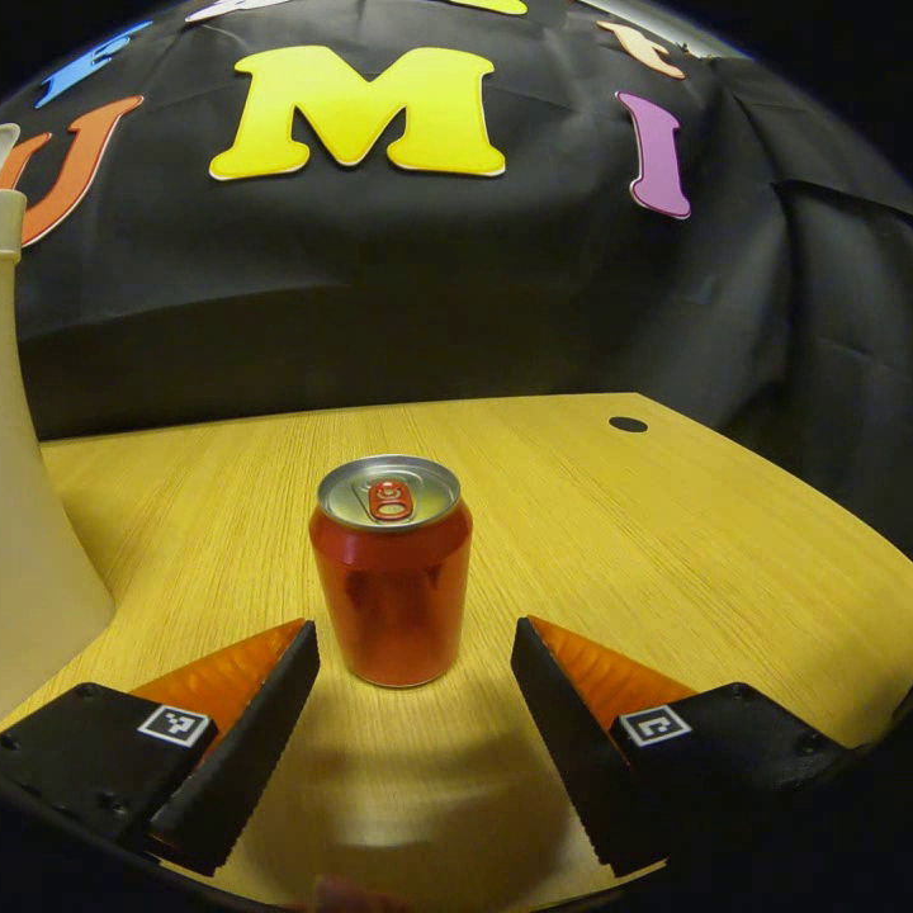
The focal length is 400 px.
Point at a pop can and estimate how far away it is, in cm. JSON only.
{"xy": [389, 572], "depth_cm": 12.5}
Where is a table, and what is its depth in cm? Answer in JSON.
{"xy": [694, 545], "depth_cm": 24.5}
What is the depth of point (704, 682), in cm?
14.3
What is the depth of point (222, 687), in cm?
8.9
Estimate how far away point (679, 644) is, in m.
0.170
